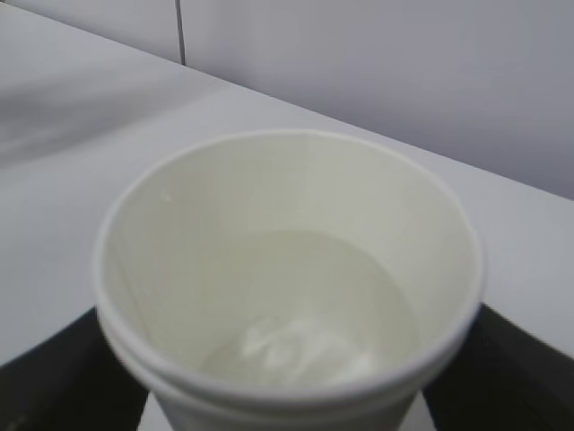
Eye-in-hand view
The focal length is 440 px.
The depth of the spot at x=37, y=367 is 0.07 m.
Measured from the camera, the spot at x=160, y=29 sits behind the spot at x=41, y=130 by 0.11 m.
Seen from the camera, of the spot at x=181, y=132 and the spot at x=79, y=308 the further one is the spot at x=181, y=132.
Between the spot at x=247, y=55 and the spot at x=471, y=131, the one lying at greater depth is the spot at x=247, y=55.
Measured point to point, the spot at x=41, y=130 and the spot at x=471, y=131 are 0.30 m apart.
